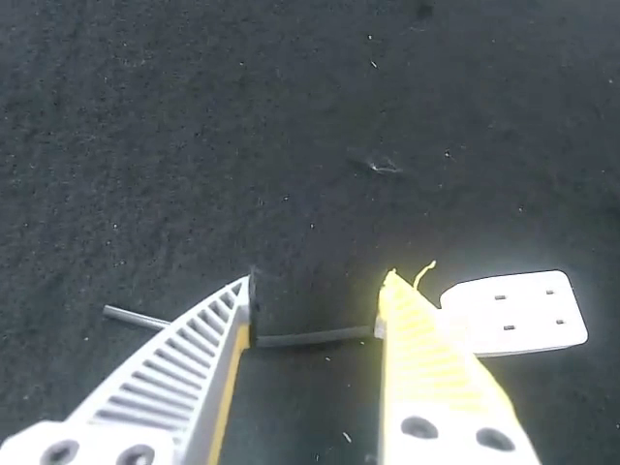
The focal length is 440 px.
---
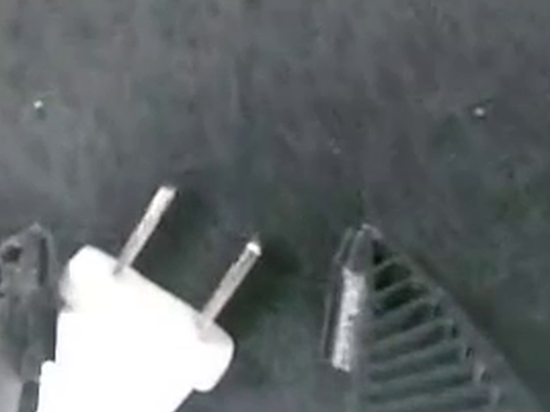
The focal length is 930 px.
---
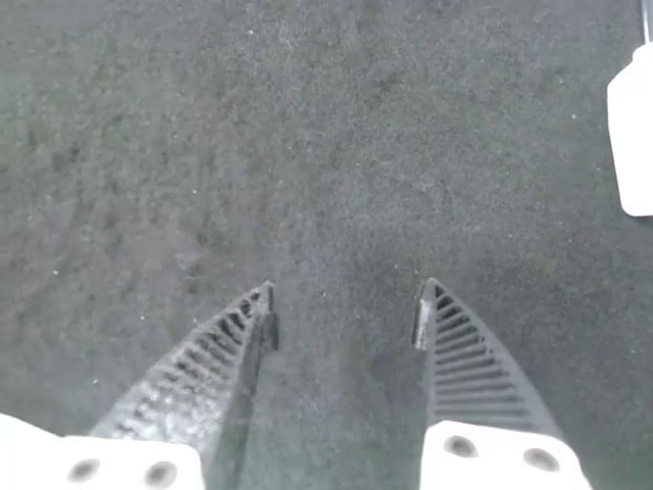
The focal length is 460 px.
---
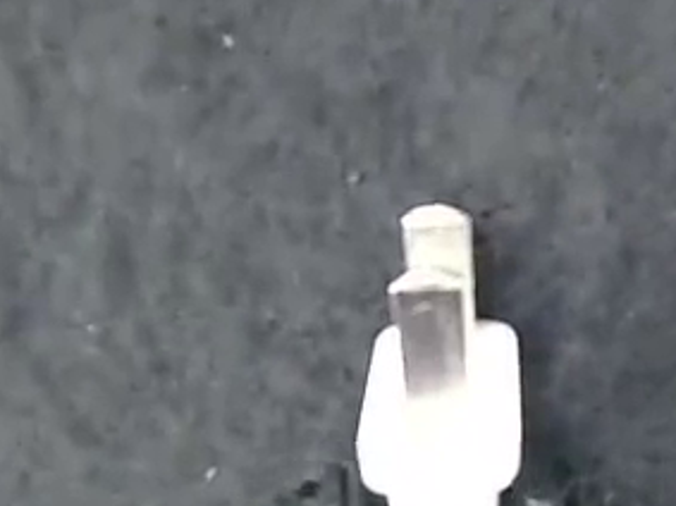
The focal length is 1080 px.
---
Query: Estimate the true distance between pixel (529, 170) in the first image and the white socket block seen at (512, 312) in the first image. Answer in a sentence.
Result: The actual distance between pixel (529, 170) in the first image and the white socket block seen at (512, 312) in the first image is close to 0.088 meters.
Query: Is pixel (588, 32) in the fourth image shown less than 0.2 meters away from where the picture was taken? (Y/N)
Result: Y
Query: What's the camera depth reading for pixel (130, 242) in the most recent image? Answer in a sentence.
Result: The estimated depth of pixel (130, 242) in the most recent image from the camera is 0.111 meters.
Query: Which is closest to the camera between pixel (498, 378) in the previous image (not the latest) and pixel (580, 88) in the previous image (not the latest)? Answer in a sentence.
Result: Weighing pixel (498, 378) in the previous image (not the latest) against pixel (580, 88) in the previous image (not the latest) for camera distance, the nearer is pixel (498, 378) in the previous image (not the latest).
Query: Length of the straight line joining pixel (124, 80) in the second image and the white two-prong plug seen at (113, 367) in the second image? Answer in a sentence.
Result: The estimated distance from the white two-prong plug seen at (113, 367) in the second image to pixel (124, 80) in the second image is 0.039 meters.
